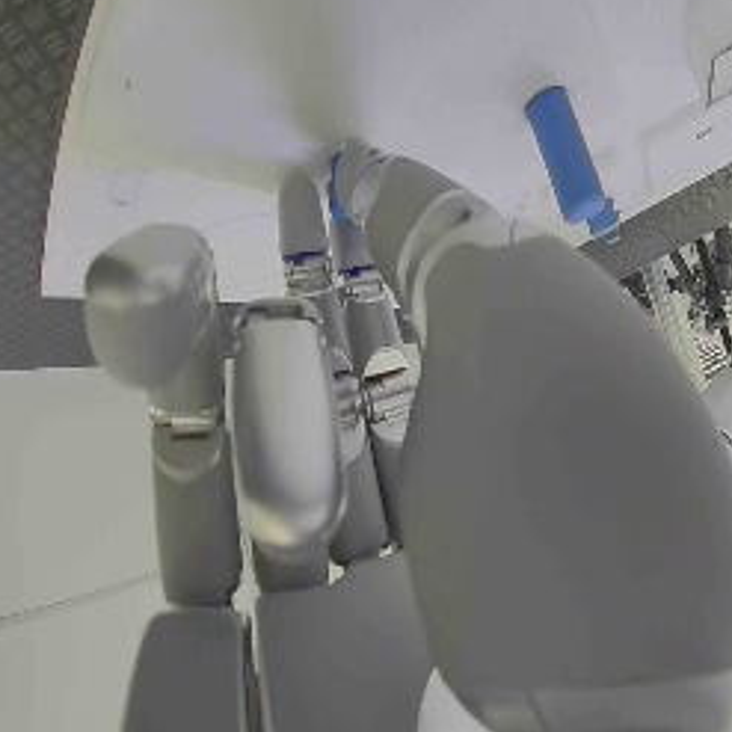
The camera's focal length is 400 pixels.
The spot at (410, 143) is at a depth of fourteen centimetres.
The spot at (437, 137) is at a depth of fourteen centimetres.
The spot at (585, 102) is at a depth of fourteen centimetres.
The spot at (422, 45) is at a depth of ten centimetres.
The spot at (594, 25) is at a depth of ten centimetres.
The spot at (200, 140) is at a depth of eleven centimetres.
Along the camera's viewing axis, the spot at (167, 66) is nine centimetres out.
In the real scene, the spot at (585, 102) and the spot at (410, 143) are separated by eight centimetres, point to point.
